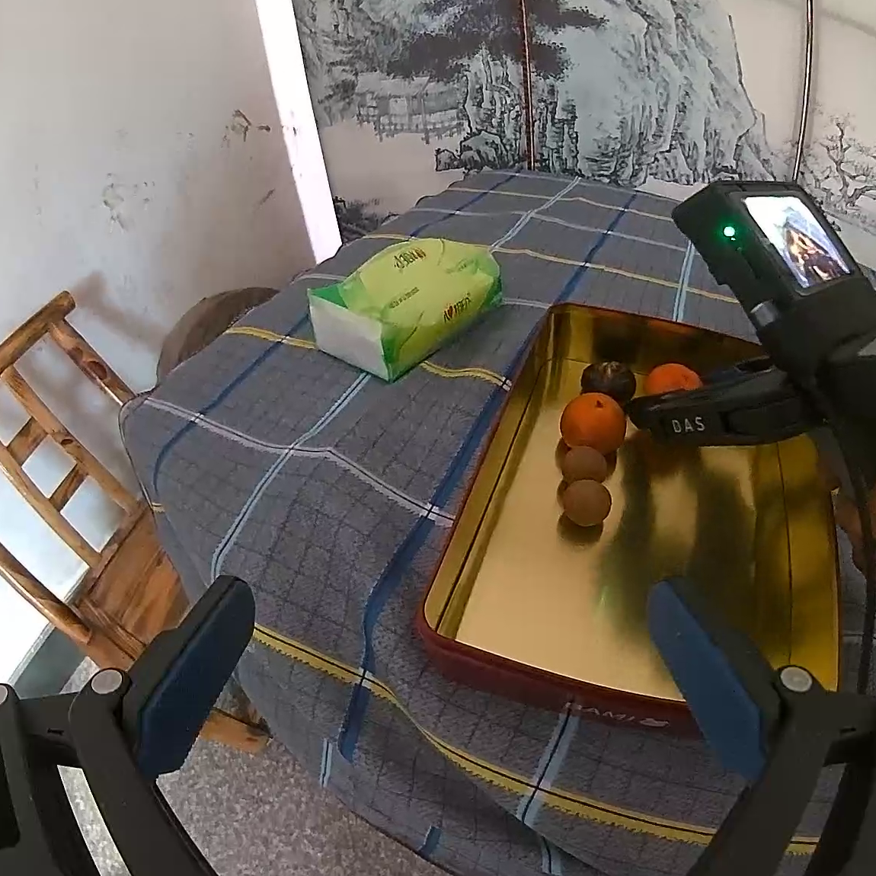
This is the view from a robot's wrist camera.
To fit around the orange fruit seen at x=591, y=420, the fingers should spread 3.8 cm.
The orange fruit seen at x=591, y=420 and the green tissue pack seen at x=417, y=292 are 15.5 cm apart.
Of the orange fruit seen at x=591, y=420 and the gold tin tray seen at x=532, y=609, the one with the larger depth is the orange fruit.
